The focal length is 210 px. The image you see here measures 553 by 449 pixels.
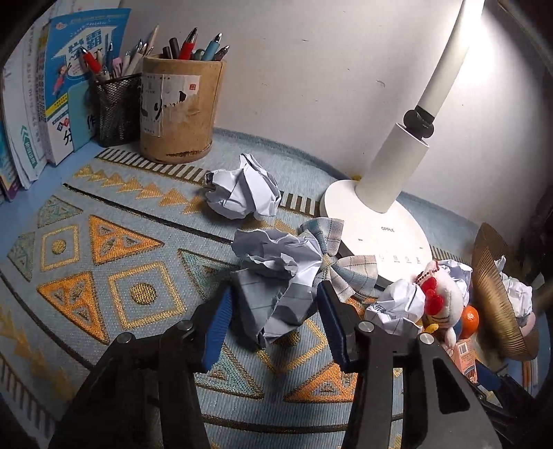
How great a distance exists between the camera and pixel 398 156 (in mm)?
183

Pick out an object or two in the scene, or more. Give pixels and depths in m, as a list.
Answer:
- white desk lamp (384,221): 0.223 m
- pen cup (179,110): 0.171 m

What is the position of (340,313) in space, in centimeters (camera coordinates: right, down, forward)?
(3.0, 3.7, 8.7)

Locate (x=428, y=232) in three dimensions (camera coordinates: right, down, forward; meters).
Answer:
(0.246, 0.003, 0.275)

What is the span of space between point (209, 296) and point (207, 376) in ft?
0.180

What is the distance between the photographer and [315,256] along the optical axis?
0.119m

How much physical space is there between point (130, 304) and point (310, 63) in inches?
11.69

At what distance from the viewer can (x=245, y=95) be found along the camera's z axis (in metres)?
0.234

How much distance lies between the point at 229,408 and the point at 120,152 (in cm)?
29.2

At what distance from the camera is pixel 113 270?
0.120 m

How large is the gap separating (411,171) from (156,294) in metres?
0.261

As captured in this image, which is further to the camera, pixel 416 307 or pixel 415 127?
pixel 415 127

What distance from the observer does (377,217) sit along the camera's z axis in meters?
0.224

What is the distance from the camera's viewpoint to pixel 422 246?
21.4 cm

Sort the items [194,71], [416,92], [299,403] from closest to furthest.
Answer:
[299,403]
[194,71]
[416,92]

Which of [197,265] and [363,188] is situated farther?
[363,188]

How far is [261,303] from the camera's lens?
108 mm

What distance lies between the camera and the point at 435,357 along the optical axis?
0.051m
